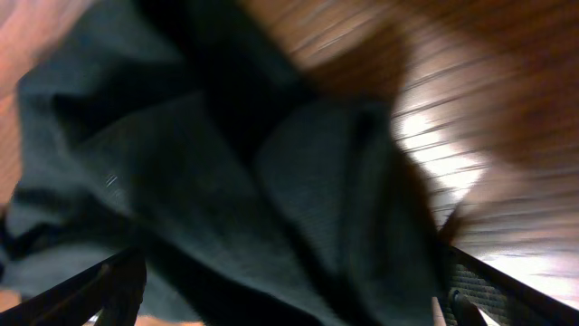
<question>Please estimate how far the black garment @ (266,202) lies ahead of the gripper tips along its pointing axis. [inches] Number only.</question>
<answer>0.4</answer>
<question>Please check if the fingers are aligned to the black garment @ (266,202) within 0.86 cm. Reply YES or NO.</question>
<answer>NO</answer>
